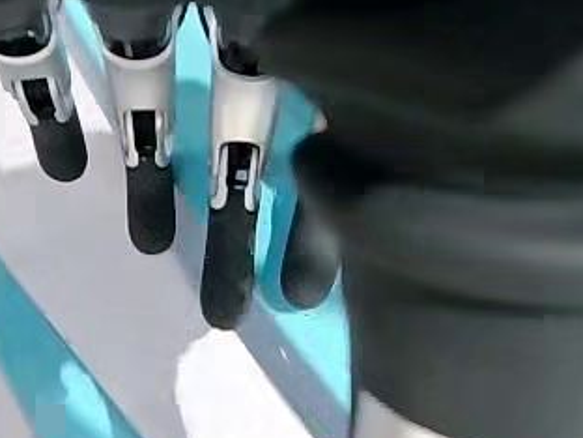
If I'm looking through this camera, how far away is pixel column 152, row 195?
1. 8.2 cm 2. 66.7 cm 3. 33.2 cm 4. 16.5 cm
4

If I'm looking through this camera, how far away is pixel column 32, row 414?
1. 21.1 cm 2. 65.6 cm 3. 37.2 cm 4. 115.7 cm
1

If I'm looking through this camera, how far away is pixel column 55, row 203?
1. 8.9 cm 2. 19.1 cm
2

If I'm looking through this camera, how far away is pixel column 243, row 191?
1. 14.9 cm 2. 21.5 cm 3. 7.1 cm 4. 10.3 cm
1

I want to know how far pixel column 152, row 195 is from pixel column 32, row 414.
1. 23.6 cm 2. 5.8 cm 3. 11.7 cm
3

